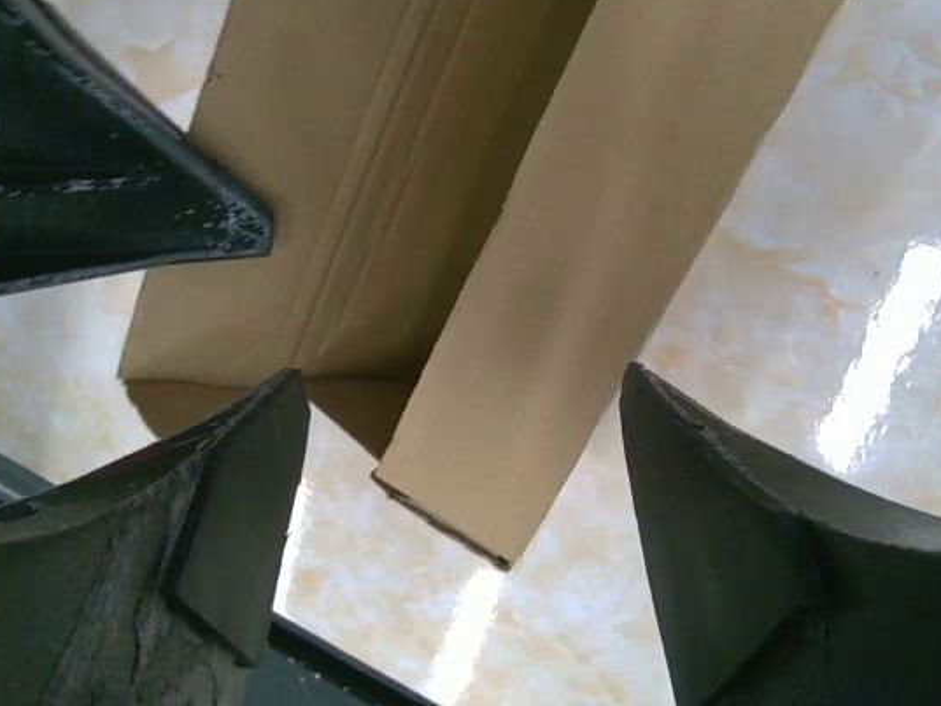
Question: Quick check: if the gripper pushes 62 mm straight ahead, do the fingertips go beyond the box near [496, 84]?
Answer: nope

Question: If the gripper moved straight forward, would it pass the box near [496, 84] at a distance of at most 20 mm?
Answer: yep

